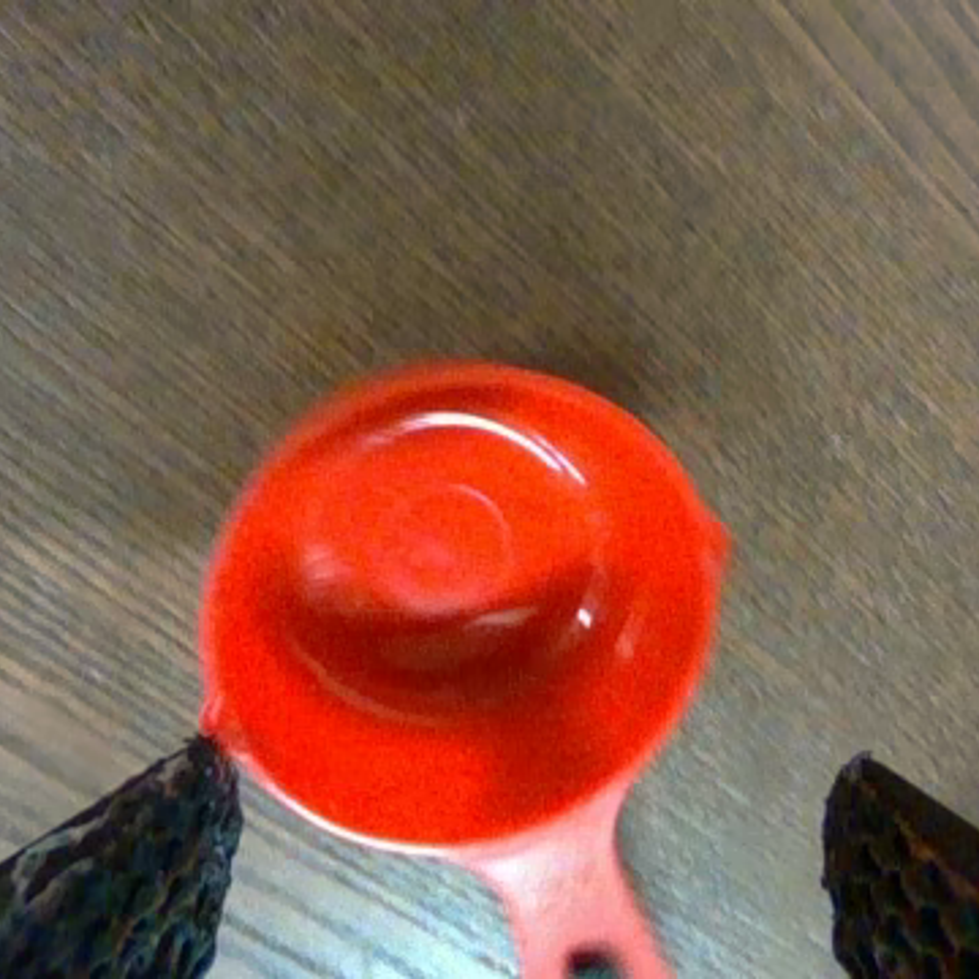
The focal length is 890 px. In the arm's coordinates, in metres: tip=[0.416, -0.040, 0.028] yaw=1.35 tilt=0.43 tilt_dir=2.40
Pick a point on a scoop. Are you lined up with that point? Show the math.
Scoop: at (458, 602)
Where the gripper would land: (491, 710)
Error right in the picture ≈ -0.005 m
Error up in the picture ≈ 0.016 m
Picture right, in the arm's axes = (cos(yaw), sin(yaw)) = (cos(1.35), sin(1.35)) = (0.219, 0.976)
Picture up, in the arm's axes = (-sin(yaw), cos(yaw)) = (-0.976, 0.219)
Move = error right × picture right + error up × picture up = -0.005 × (0.219, 0.976) + 0.016 × (-0.976, 0.219) = (-0.017, -0.001) m
Target = tip + move = (0.416, -0.040) + (-0.017, -0.001) = (0.399, -0.041) m
Distance to move = √((-0.017)² + (-0.001)²) = 0.017 m
Lined up (within 0.02 m)? 0.017 < 0.02, so yes
